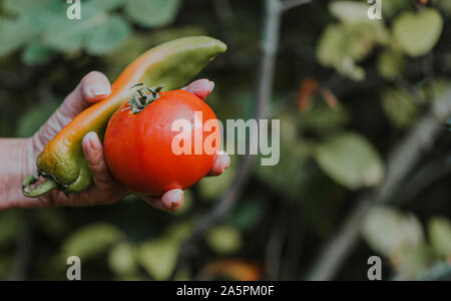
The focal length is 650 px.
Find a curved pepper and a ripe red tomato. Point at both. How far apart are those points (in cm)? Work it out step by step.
Curved pepper: at (96, 116), depth ≈ 45.2 cm
Ripe red tomato: at (154, 144), depth ≈ 41.5 cm
Gap across the image ≈ 4.8 cm
Depth gap = 45.2 − 41.5 = 3.7 cm
Total distance = √(gap across the image² + depth gap²) = √(4.8² + 3.7²) = 6.1 cm
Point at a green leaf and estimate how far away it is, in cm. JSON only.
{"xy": [350, 161], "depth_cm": 75.3}
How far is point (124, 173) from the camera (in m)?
0.427
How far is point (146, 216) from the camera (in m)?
0.856
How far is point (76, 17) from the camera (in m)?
0.624
